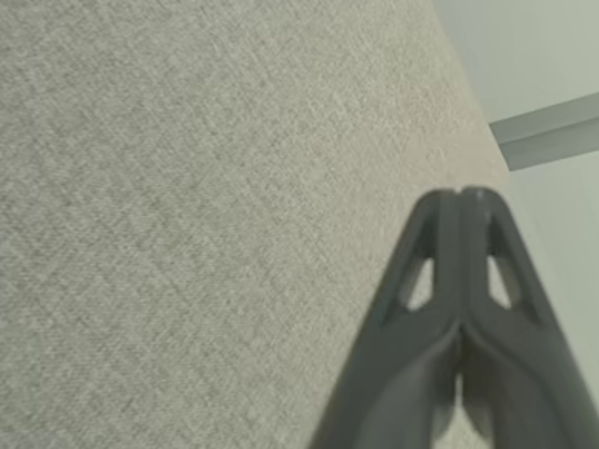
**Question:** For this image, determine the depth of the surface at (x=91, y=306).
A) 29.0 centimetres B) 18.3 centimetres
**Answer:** B

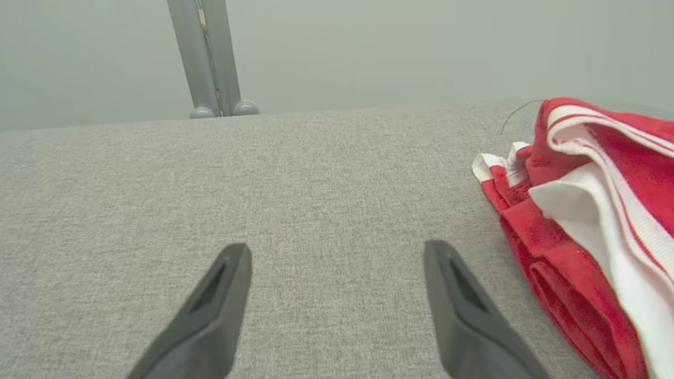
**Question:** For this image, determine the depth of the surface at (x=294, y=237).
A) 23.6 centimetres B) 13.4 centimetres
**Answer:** A

